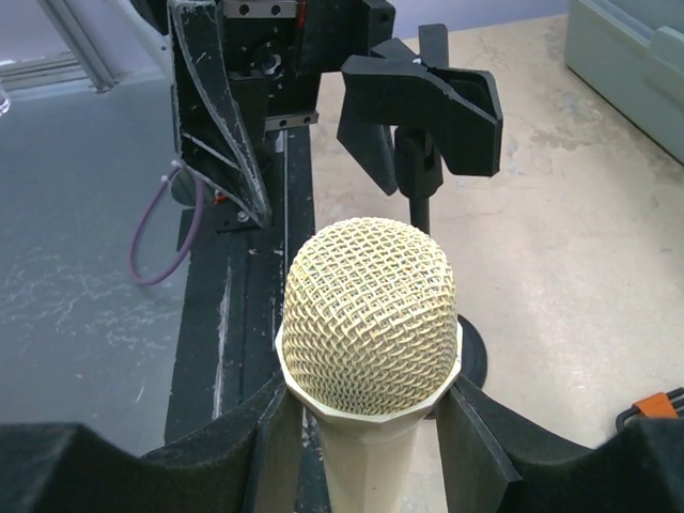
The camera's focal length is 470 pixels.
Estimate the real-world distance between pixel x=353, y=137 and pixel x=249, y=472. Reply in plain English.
Estimated: 28.7 centimeters.
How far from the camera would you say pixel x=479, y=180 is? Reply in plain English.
Roughly 55.8 centimeters from the viewpoint.
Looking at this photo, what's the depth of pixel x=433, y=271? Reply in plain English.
About 10.5 centimeters from the camera.
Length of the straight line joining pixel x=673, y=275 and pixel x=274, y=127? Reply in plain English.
~41.4 centimeters
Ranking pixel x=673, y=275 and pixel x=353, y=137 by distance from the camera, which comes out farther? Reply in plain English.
Pixel x=673, y=275 is further.
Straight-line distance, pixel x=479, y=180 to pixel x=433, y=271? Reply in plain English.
roughly 48.7 centimeters
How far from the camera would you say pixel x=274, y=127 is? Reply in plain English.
About 34.0 centimeters from the camera.
